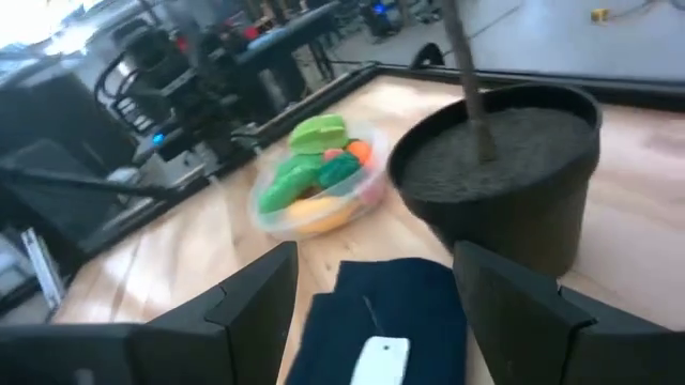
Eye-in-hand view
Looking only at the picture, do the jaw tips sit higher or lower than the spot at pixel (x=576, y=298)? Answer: higher
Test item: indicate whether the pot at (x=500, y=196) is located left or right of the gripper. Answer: right
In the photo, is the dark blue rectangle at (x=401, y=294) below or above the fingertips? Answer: below
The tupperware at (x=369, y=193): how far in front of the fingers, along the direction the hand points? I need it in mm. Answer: about 241 mm
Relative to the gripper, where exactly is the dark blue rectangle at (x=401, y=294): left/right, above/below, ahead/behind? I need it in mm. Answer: 30 mm to the right / 96 mm down / 110 mm forward
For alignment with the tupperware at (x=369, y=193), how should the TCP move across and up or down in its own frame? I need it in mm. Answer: 15 mm to the right / 69 mm down
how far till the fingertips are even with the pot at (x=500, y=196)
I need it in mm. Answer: about 59 mm
